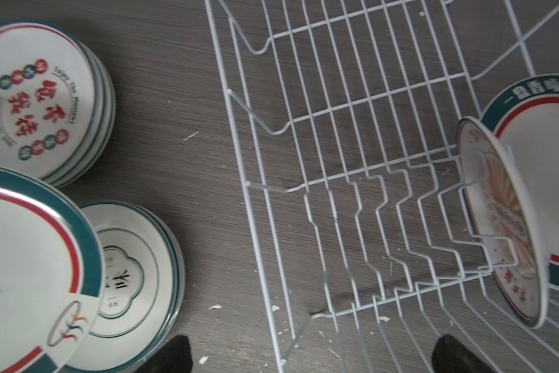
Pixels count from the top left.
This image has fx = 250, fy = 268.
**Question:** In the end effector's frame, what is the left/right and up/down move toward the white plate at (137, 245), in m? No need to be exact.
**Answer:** left 0.22m / down 0.09m

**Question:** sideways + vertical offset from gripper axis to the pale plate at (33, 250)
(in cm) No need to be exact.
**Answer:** left 24cm / down 4cm

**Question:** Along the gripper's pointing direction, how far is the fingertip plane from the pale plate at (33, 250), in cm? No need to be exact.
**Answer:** 11cm

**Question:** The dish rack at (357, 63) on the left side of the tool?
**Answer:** no

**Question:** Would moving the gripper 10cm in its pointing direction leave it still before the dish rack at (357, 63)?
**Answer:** yes

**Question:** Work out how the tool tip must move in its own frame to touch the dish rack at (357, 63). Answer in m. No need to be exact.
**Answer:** right 0.05m / up 0.09m / forward 0.32m

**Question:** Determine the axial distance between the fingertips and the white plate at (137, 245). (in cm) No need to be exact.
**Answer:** 18cm

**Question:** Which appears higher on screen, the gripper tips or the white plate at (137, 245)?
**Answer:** the white plate at (137, 245)

